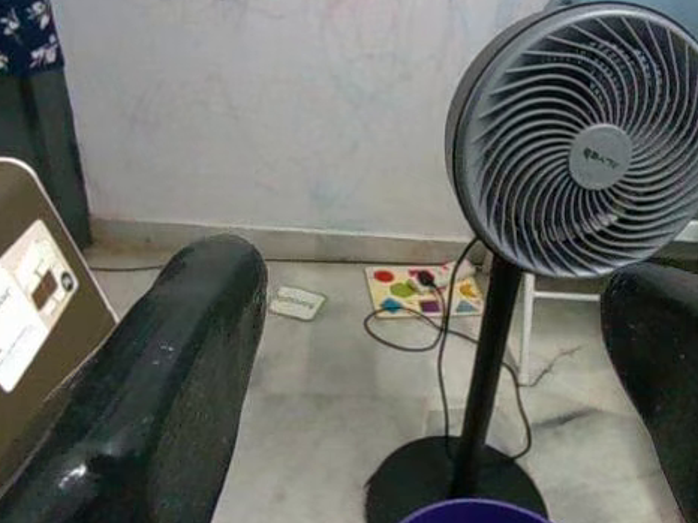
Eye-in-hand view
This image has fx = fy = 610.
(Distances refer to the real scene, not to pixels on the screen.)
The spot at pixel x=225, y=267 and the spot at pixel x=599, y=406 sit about 49 inches from each other.
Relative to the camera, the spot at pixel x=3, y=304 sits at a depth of 13 inches.
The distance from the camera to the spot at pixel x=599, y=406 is 47 inches.
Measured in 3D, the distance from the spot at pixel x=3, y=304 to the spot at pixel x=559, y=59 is 18 inches.
